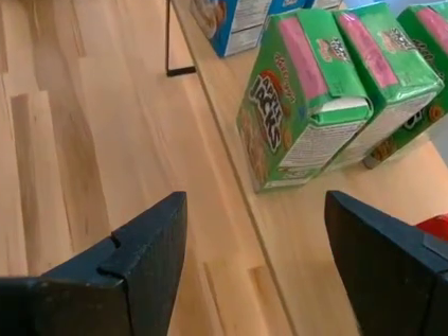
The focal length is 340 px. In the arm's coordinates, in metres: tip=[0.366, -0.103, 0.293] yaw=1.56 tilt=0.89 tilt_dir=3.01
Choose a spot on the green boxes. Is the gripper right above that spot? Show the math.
Green boxes: pixel (360, 92)
Going straight down, the gripper lands at: (195, 299)
Gap right in the picture ~ 0.063 m
Gap up in the picture ~ 0.074 m
Picture right, in the arm's axes = (cos(yaw), sin(yaw)) = (cos(1.56), sin(1.56)) = (0.011, 1.000)
Picture up, in the arm's axes = (-sin(yaw), cos(yaw)) = (-1.000, 0.011)
Move = gap right * picture right + gap up * picture up = 0.063 * (0.011, 1.000) + 0.074 * (-1.000, 0.011) = (-0.073, 0.064) m
Goal = tip + move = (0.366, -0.103) + (-0.073, 0.064) = (0.293, -0.039) m
Length of the move = sqrt((-0.073)**2 + 0.064**2) = 0.097 m
Lined up (within 0.02 m)? 0.097 >= 0.02, so no
